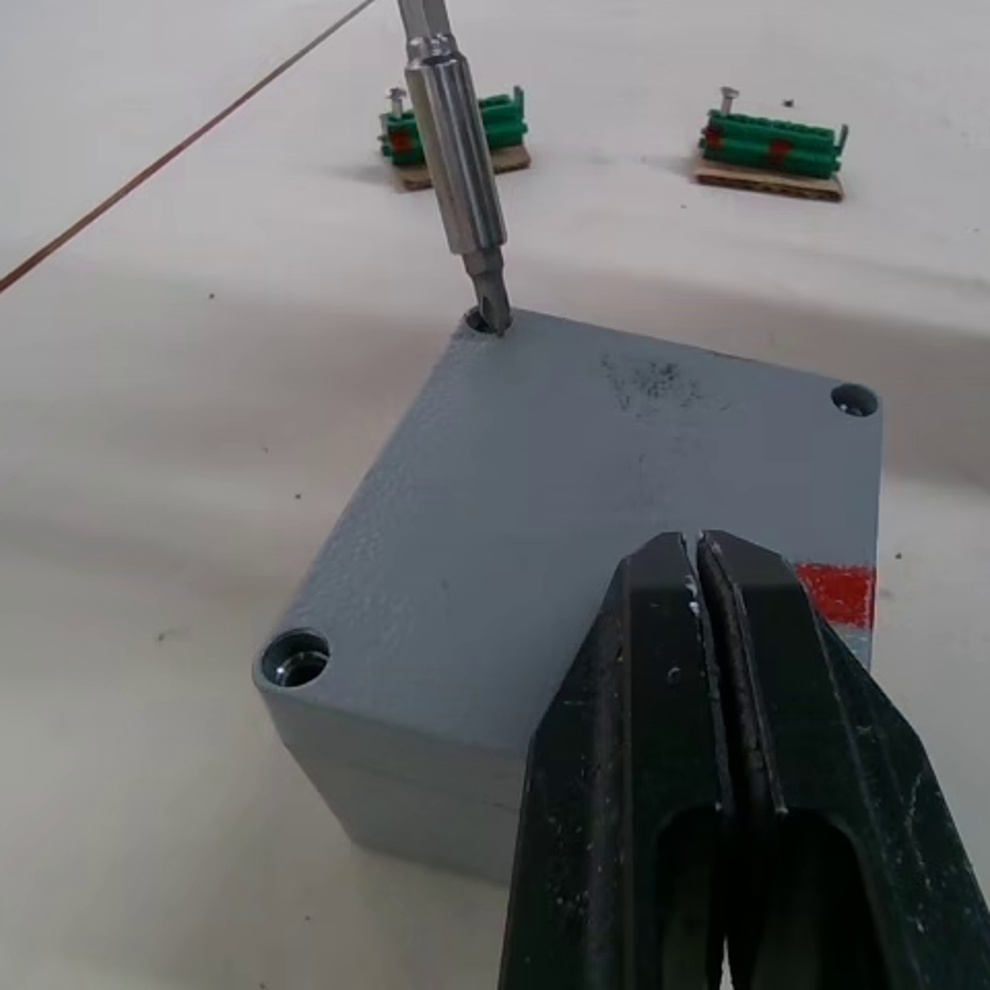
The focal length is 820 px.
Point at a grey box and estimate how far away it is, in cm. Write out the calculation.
Position in the image: (562, 442)
Edge pixels: (295, 758), (772, 367)
Span in pixels = √((772 − 295)² + (758 − 367)²) = 617 px
Real span ≈ 9.2 cm
Distance from the camera = focal length × real span ÷ span in pixels = 820 × 9.2 ÷ 617 = 12.2 cm
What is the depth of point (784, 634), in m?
0.072
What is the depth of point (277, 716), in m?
0.096
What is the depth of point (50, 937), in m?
0.120
